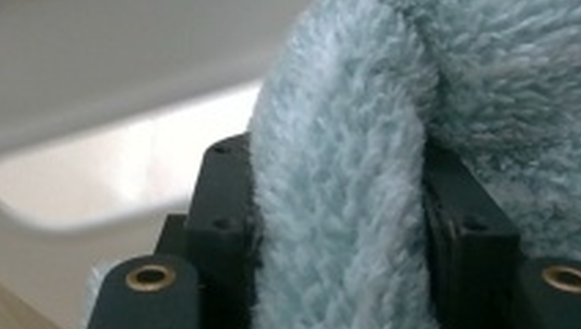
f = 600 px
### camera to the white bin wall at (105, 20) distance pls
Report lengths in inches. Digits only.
3.9

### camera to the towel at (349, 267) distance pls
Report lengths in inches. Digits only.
2.9

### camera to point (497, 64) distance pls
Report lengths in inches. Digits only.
3.2

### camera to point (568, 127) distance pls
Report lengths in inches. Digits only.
3.4

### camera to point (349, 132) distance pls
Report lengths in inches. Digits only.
3.1

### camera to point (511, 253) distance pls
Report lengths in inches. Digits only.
2.9

